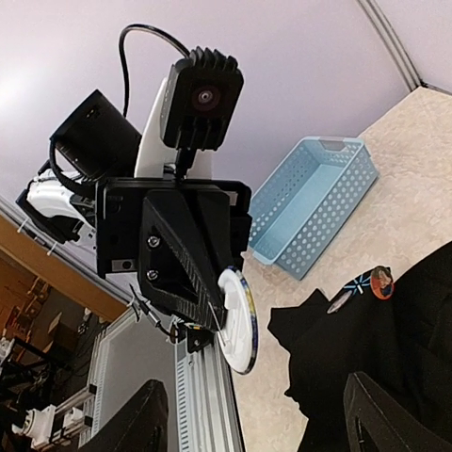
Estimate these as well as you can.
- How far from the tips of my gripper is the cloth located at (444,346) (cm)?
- It's 32.1 cm.
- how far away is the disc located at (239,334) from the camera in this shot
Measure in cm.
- 11.5 cm from the camera.
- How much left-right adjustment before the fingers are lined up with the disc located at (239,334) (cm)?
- 0.5 cm left, more or less.
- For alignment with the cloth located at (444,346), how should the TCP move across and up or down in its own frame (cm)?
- It's 22.6 cm right and 16.6 cm down in the gripper's frame.
